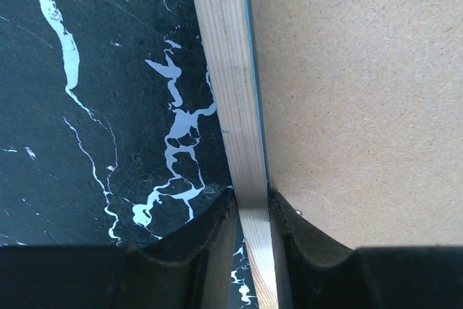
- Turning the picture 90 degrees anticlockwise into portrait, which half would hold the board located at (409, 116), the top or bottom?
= top
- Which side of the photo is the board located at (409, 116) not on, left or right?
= left
